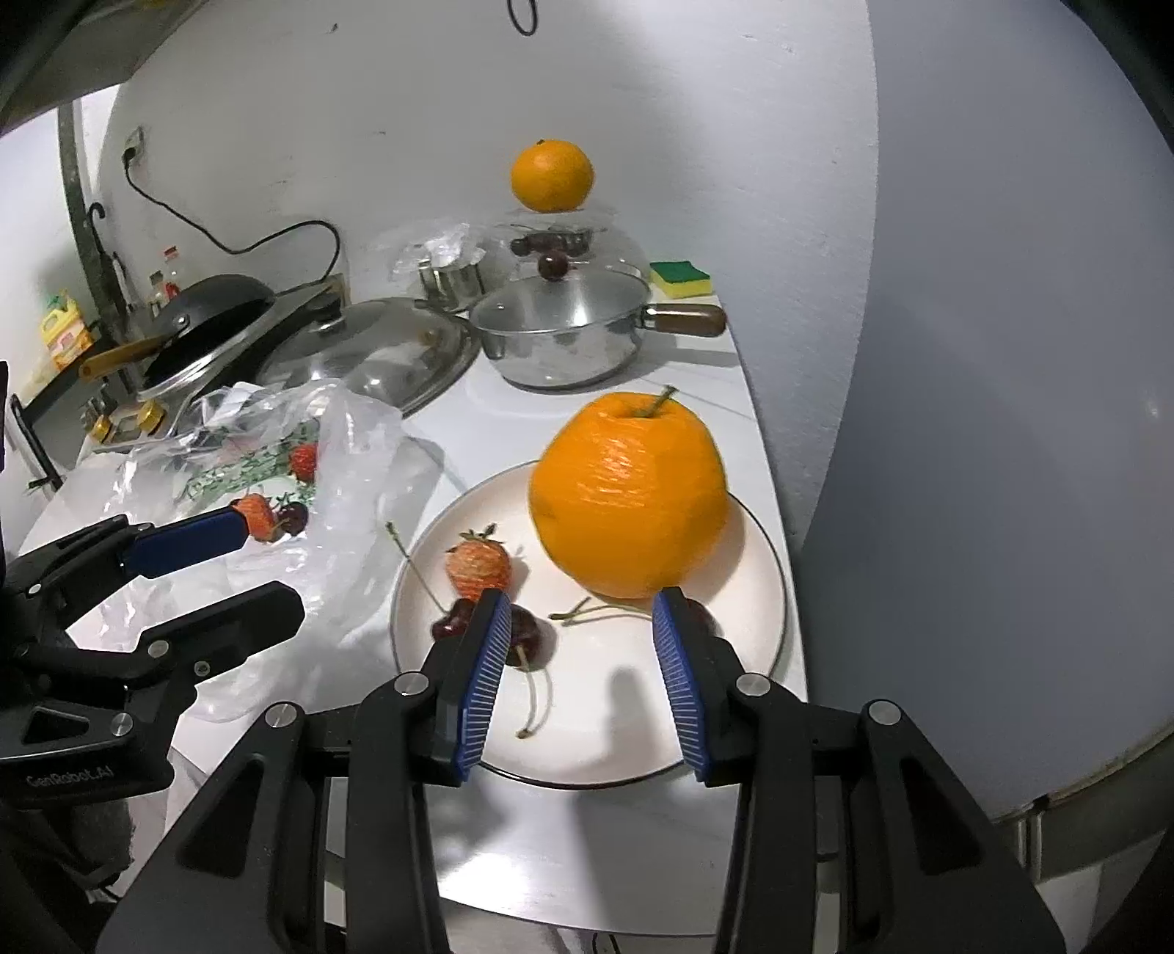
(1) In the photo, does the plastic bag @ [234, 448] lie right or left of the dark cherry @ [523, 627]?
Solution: left
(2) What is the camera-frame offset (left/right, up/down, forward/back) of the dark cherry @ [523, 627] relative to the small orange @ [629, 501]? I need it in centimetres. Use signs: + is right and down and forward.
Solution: (-4.4, 5.7, 2.0)
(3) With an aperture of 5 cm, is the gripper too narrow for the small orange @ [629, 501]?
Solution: Yes.
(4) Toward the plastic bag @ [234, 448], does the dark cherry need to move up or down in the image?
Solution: up
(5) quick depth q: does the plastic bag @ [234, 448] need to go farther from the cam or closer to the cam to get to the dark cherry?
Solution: closer
